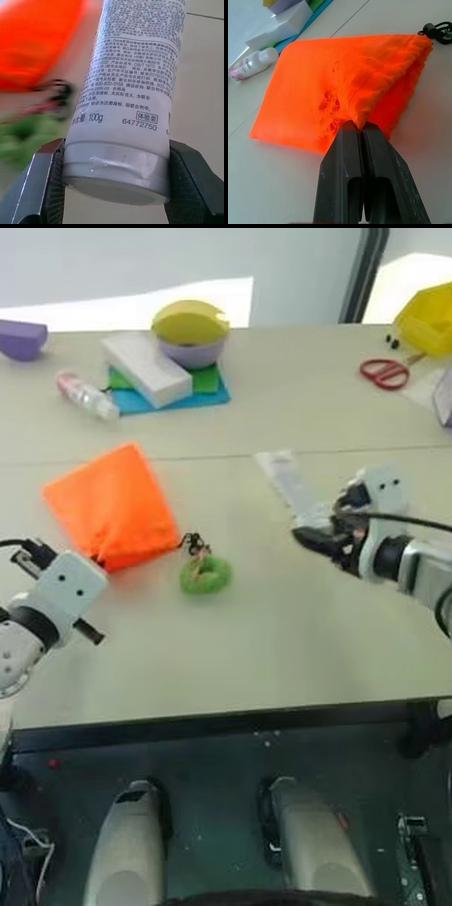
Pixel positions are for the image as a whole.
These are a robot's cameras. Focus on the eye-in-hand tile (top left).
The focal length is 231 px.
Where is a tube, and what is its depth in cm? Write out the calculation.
Pixel: (136, 76)
Edge pixels: (81, 90), (171, 97)
Span in the image = sqrt((171 - 81)^2 + (97 - 90)^2) = 90 px
True span: about 3.6 cm
Distance = focal length * true span / span in the image = 231 * 3.6 / 90 = 9.2 cm
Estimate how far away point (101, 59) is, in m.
0.096
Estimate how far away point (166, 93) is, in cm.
8.8
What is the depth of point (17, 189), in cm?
6.3
